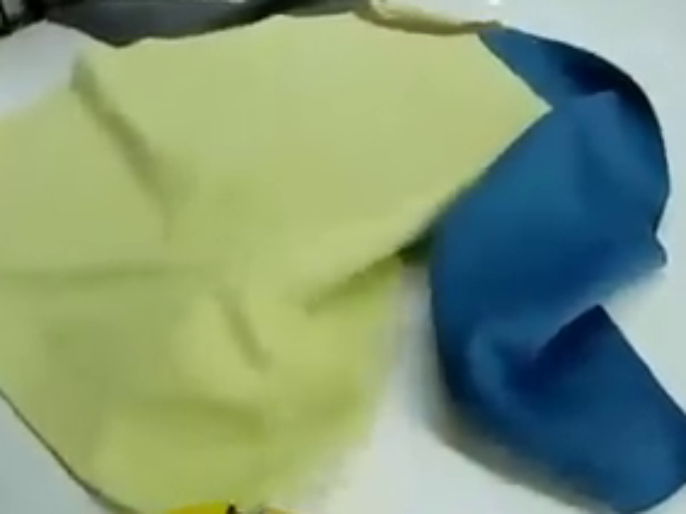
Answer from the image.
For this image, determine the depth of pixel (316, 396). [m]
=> Its depth is about 0.151m.
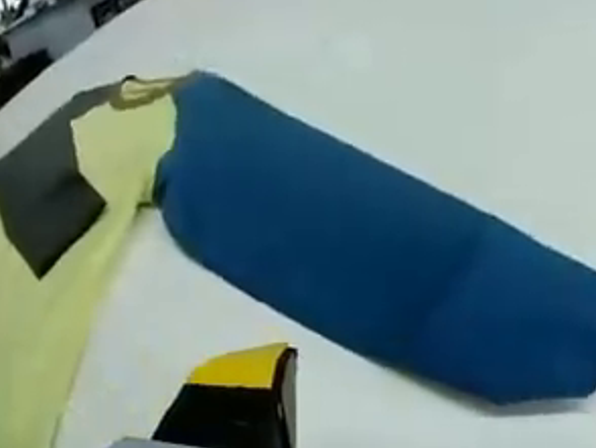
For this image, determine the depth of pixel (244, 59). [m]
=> Its depth is about 0.456m.
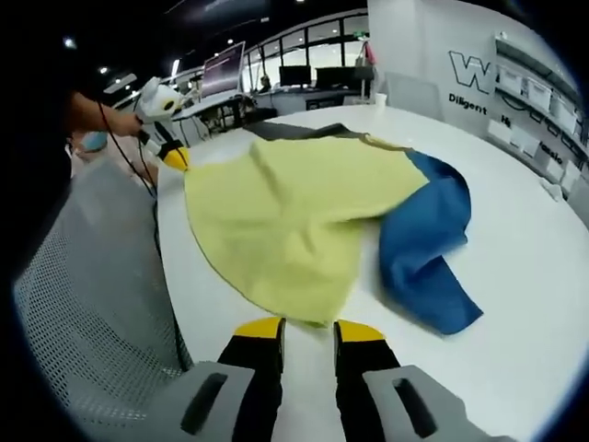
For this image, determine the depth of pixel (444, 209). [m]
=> Its depth is about 0.183m.
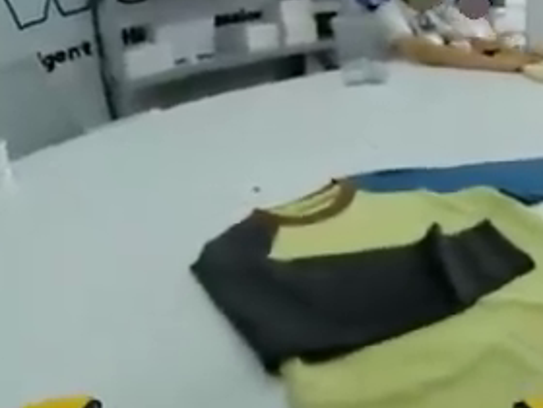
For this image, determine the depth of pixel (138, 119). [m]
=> Its depth is about 0.976m.
